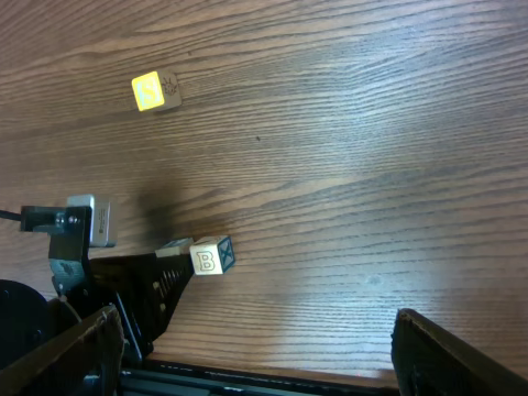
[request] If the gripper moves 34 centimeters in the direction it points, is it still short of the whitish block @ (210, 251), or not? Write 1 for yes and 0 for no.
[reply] 0
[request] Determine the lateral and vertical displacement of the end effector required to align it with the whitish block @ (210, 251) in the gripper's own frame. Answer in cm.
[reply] Left by 4.3 centimeters, then down by 11.3 centimeters.
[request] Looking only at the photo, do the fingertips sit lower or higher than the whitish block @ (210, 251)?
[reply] Lower.
